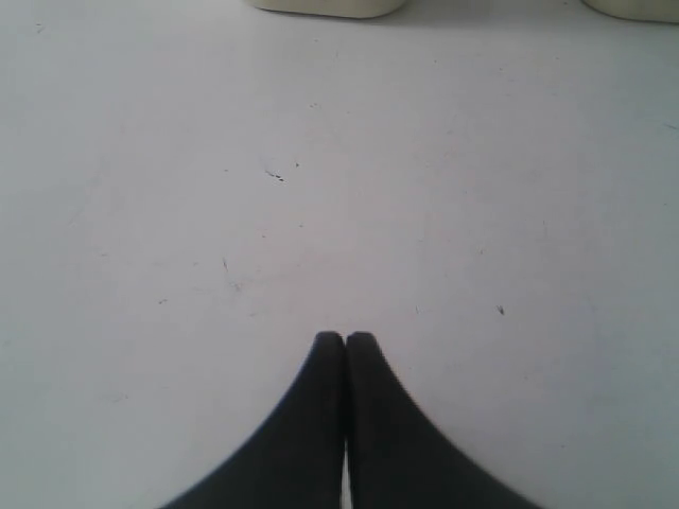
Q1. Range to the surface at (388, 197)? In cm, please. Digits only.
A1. 30

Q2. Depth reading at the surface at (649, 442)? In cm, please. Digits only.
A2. 21

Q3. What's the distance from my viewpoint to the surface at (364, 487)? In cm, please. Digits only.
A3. 6

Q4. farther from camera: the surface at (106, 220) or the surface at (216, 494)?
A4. surface at (106, 220)

